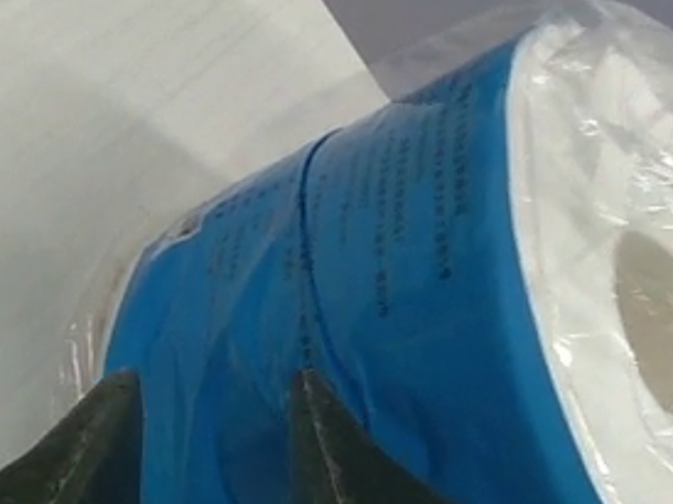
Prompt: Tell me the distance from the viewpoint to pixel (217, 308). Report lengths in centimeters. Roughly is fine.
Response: Approximately 17 centimeters.

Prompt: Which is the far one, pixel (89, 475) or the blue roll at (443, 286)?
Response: The blue roll at (443, 286).

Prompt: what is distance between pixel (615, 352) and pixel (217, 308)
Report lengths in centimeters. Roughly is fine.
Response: Approximately 7 centimeters.

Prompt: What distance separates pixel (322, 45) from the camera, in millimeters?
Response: Approximately 302 millimeters.

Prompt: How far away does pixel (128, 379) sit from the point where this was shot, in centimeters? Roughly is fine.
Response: Approximately 14 centimeters.

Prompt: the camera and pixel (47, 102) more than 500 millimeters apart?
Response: No.

